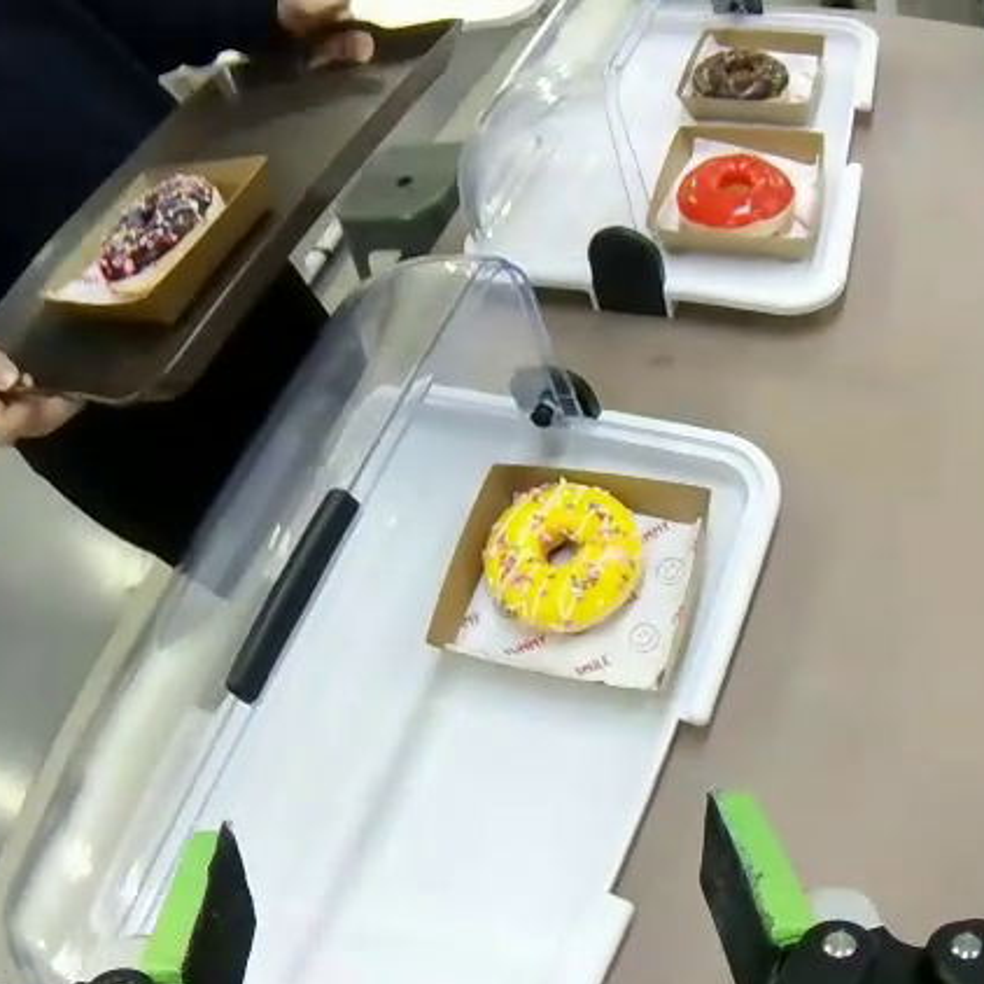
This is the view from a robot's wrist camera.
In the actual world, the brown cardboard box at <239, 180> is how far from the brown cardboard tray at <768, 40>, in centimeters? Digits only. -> 58.1
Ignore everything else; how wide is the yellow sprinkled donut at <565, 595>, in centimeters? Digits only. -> 9.1
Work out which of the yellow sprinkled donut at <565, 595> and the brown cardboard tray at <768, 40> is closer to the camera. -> yellow sprinkled donut
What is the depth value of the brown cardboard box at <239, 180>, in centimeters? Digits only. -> 47.2
